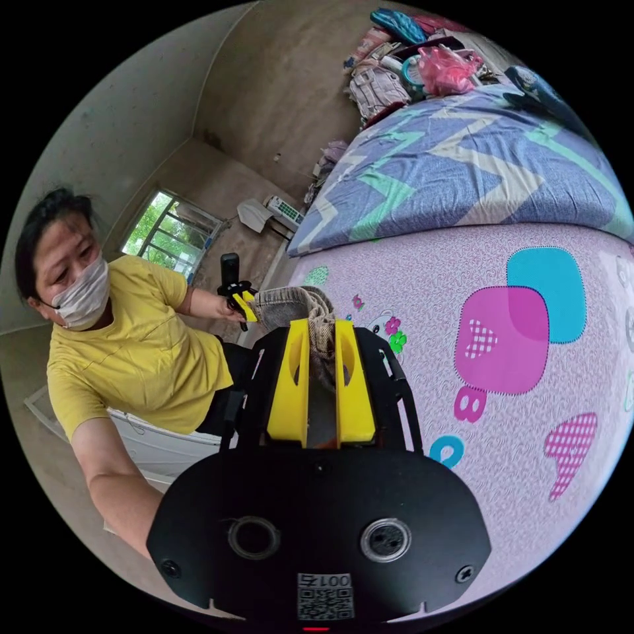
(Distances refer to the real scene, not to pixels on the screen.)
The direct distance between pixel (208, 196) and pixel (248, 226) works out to 41.4 inches.
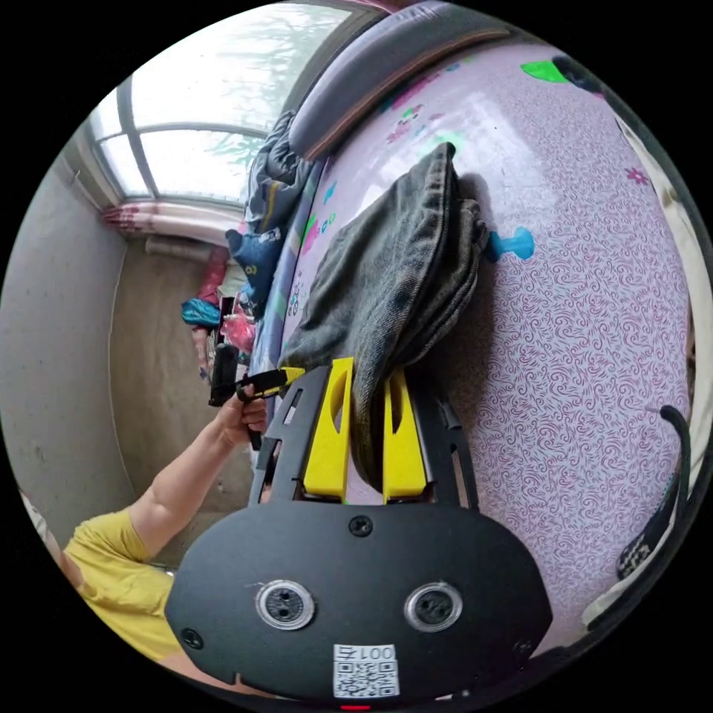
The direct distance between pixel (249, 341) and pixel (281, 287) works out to 35.4 inches.
